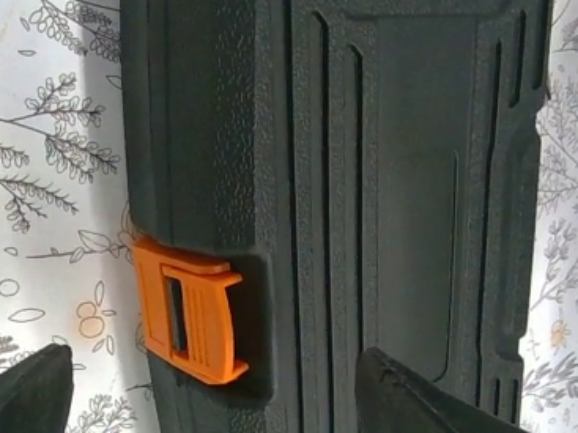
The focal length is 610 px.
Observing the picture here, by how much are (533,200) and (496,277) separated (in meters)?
0.031

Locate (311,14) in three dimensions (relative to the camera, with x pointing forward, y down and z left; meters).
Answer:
(0.158, -0.049, -0.005)

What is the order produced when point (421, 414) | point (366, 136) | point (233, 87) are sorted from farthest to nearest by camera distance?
point (366, 136) → point (233, 87) → point (421, 414)

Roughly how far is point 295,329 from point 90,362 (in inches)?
3.15

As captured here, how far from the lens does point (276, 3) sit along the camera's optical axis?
152mm

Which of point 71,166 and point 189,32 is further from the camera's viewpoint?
point 71,166

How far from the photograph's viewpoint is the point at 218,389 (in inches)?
6.83

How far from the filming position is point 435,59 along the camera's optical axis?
187 mm

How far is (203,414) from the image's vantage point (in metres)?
0.179

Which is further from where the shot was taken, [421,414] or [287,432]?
[287,432]

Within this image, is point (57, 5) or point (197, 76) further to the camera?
point (57, 5)

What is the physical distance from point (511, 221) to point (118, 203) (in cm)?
13.7

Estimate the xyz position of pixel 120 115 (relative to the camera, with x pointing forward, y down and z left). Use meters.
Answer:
(0.200, -0.033, 0.055)

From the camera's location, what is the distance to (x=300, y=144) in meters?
0.162

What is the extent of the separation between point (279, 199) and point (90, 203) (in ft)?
0.237

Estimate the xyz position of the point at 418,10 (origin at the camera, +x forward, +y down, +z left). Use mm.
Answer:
(181, -57, -35)

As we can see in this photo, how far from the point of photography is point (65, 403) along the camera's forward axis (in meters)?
0.136

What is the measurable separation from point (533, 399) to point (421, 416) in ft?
1.084

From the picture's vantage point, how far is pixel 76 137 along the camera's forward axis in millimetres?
192

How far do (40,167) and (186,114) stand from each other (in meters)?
0.058

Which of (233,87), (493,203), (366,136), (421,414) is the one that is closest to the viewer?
(421,414)

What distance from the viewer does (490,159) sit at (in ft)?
0.691

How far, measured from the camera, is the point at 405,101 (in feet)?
0.598
